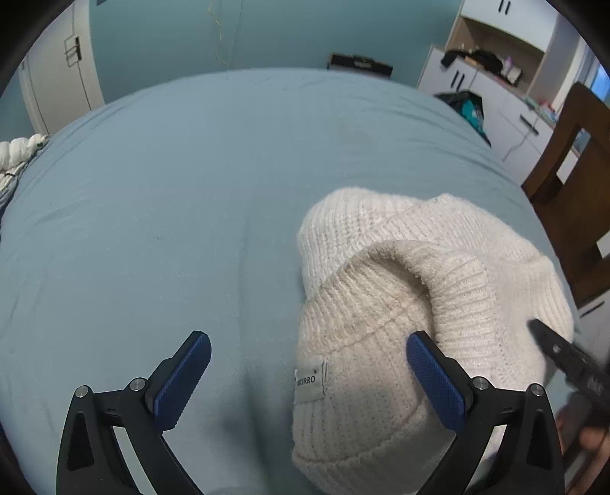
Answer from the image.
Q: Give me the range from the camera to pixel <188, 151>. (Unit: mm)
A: 288 mm
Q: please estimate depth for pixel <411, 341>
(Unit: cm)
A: 11.4 cm
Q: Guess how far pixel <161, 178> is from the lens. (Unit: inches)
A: 10.1 in
